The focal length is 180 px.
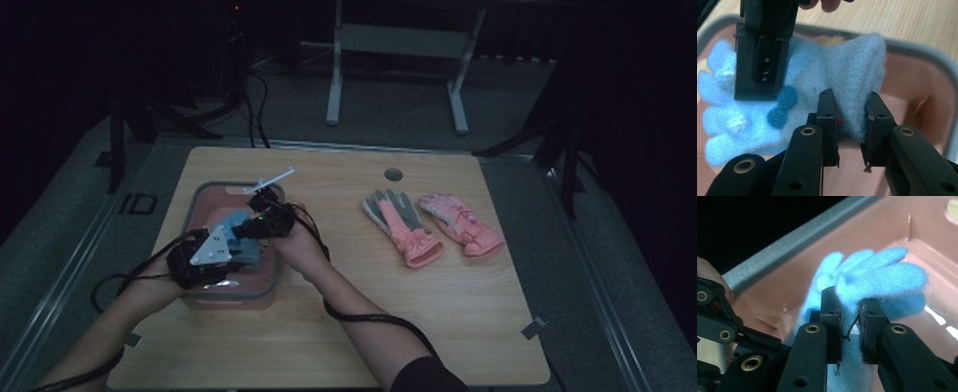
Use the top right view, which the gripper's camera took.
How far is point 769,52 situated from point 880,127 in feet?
0.269

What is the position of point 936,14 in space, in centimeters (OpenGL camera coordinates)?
(13.7, 10.5, -21.8)

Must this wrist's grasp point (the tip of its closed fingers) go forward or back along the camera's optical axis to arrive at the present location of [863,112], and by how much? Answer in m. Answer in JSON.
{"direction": "back", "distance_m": 0.031}

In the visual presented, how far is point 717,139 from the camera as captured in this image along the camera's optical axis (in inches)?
3.89

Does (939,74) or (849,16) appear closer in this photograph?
(939,74)

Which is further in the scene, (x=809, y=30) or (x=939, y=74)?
(x=809, y=30)

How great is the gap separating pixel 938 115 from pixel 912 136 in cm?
9.3

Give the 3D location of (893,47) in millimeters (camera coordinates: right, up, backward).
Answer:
(50, 38, -131)

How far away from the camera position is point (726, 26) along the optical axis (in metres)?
0.212

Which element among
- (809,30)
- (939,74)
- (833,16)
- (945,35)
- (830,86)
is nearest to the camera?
(830,86)

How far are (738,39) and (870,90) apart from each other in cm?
8.1

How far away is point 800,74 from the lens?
4.20 inches

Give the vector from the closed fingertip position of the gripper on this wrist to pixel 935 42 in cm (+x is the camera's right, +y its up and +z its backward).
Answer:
(11.5, 7.2, -9.3)

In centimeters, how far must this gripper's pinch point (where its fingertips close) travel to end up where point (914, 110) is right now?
10.5

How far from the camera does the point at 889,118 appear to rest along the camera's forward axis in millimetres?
70

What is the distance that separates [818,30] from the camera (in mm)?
155

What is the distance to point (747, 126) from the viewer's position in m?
0.096

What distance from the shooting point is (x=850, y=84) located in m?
0.083

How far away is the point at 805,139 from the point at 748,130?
1.92 inches

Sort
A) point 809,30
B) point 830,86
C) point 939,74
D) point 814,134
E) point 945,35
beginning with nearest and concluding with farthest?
point 814,134
point 830,86
point 939,74
point 809,30
point 945,35

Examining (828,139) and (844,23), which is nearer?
(828,139)

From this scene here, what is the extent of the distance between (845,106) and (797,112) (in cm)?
3.0

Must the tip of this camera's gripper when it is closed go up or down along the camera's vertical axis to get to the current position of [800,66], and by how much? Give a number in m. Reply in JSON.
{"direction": "up", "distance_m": 0.026}

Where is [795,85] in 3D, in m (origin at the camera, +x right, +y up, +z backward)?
(-0.019, 0.007, -0.104)

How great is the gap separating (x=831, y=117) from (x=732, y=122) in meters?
0.063

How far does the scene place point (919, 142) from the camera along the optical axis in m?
0.062

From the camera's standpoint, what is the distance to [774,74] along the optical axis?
0.108m
